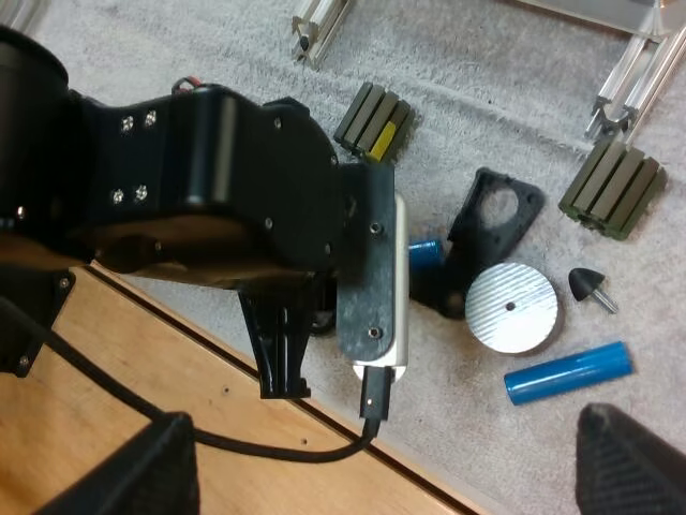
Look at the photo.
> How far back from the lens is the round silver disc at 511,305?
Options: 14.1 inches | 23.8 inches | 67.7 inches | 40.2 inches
14.1 inches
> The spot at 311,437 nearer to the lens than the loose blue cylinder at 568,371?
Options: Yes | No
No
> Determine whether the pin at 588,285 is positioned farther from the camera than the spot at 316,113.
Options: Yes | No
No
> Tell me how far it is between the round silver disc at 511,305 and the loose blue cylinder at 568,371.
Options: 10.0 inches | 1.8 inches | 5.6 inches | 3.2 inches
1.8 inches
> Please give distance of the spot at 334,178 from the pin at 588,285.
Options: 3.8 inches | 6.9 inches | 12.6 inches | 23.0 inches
6.9 inches
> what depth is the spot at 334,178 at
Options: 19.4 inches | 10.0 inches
10.0 inches
